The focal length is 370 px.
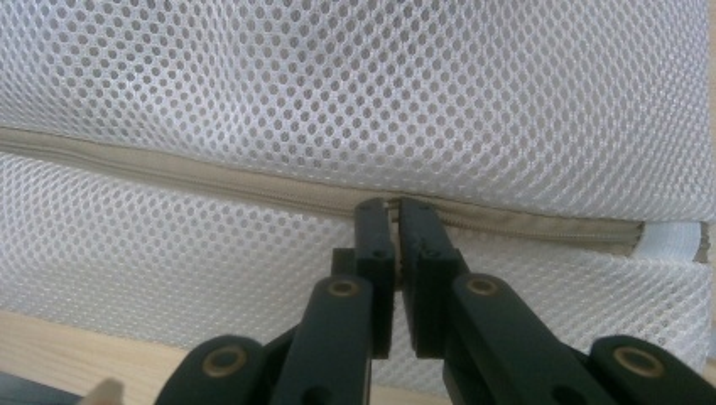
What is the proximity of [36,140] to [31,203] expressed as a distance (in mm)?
25

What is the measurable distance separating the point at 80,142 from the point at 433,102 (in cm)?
13.1

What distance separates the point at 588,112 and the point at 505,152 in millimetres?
33

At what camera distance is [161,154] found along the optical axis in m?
0.13

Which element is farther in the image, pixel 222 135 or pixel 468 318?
pixel 222 135

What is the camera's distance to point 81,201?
13.6cm

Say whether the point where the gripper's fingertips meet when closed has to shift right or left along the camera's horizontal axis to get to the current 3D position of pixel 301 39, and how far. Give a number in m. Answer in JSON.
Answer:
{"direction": "left", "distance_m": 0.023}

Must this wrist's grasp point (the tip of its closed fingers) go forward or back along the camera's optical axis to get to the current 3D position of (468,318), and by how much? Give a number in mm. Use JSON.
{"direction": "back", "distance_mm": 49}

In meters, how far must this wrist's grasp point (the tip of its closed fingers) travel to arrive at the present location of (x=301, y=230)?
0.03

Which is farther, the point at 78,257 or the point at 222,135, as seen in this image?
the point at 78,257

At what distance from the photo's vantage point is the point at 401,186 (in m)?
0.11

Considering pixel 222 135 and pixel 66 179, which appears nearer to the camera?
pixel 222 135

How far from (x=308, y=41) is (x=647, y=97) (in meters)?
0.12

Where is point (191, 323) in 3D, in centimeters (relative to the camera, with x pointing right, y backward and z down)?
(-6.6, -14.6, 4.8)

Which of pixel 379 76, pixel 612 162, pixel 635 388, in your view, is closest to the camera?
pixel 635 388

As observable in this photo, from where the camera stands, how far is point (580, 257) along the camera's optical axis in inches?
4.30

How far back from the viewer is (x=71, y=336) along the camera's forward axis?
198 mm

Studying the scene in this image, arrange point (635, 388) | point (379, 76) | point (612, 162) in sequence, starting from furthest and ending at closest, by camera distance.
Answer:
point (612, 162)
point (379, 76)
point (635, 388)

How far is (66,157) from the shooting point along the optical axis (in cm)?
14.4

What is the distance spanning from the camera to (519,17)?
0.310 feet

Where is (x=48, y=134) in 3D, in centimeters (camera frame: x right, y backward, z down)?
(-11.9, -14.0, -2.6)

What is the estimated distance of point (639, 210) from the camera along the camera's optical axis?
0.401 feet

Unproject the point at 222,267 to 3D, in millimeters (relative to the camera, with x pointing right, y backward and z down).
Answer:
(-47, -128, 23)

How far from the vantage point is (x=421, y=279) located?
0.247 feet

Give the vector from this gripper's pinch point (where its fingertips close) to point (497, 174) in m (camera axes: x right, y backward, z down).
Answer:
(0.035, -0.003, -0.015)

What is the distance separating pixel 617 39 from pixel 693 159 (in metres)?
0.05

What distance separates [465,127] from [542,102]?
3.5cm
